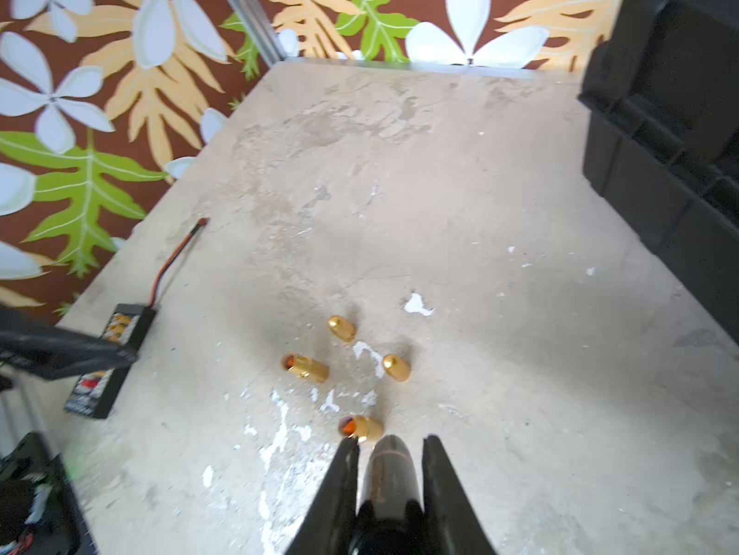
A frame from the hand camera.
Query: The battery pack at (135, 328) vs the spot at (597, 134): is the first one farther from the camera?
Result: yes
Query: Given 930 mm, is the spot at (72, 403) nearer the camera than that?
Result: yes
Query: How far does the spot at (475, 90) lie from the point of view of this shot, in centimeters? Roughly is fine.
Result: 43
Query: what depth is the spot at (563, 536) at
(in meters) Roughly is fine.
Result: 0.21
